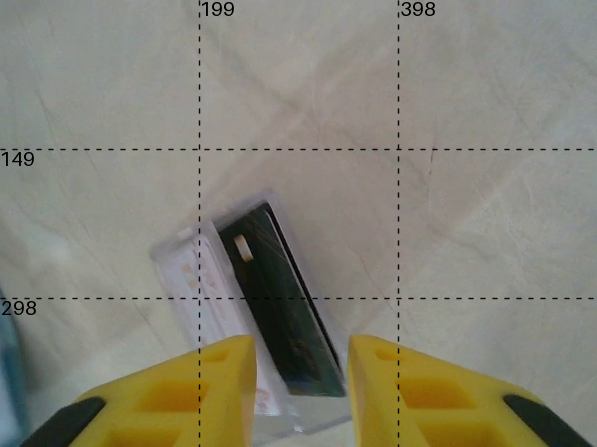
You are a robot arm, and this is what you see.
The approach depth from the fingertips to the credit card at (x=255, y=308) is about 0.073 metres.
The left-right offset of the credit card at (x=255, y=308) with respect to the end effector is 0.020 metres left.
